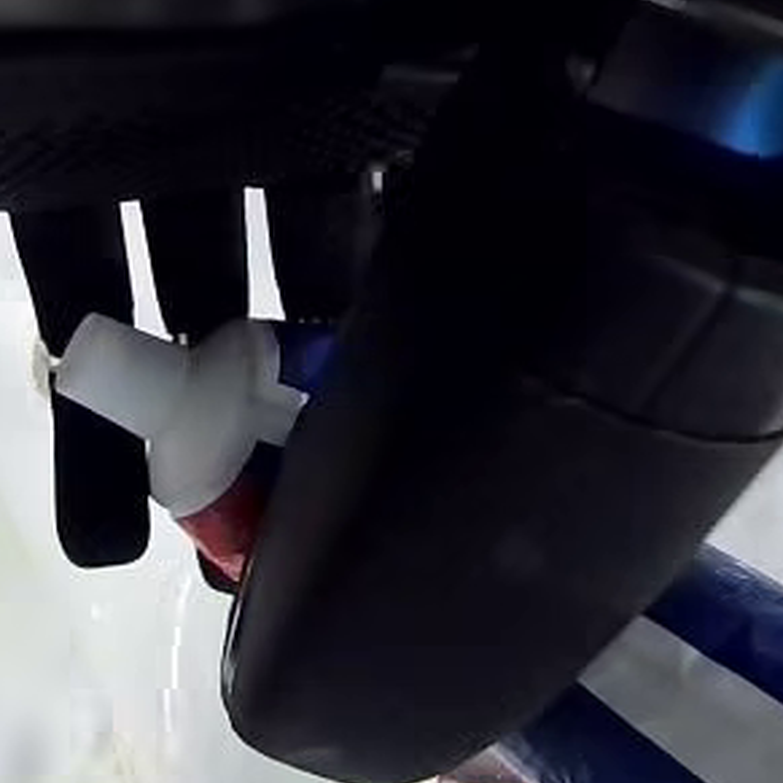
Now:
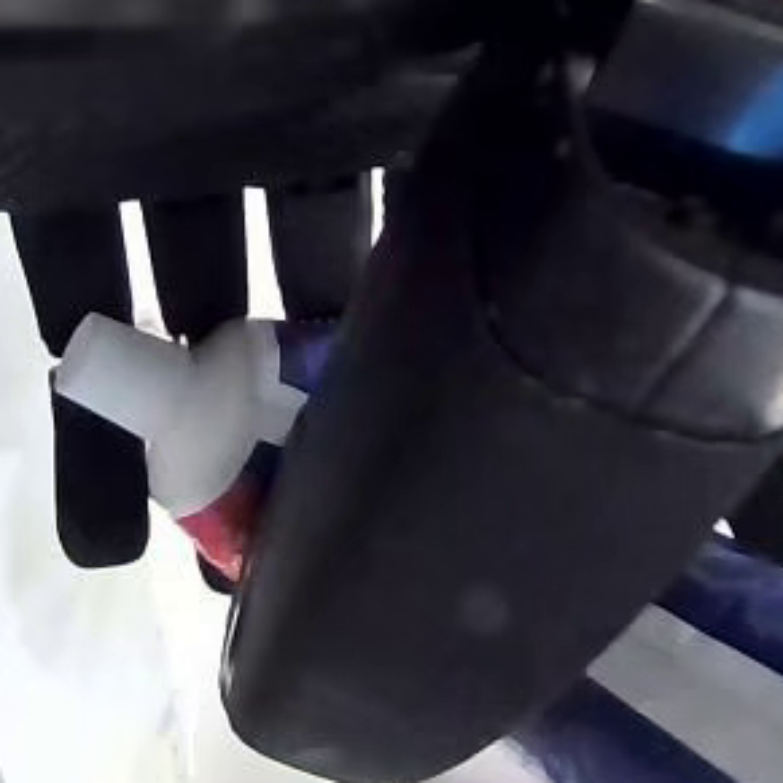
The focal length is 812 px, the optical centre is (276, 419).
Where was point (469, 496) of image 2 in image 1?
on the gripper
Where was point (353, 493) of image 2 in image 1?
on the gripper
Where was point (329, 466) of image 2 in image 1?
on the gripper
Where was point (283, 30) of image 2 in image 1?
on the gripper
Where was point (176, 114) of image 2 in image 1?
on the gripper
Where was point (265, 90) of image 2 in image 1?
on the gripper
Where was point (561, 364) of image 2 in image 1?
on the gripper
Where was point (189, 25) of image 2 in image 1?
on the gripper
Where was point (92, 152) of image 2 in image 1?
on the gripper
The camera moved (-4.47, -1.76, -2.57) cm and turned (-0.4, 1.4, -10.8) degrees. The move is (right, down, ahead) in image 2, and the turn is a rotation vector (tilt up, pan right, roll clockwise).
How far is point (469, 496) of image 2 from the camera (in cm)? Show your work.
Match in image 1: it moves with the camera, so can't triangulate
Depth: about 5.5 cm
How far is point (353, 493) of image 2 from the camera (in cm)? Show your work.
Match in image 1: it moves with the camera, so can't triangulate
Depth: about 6.0 cm
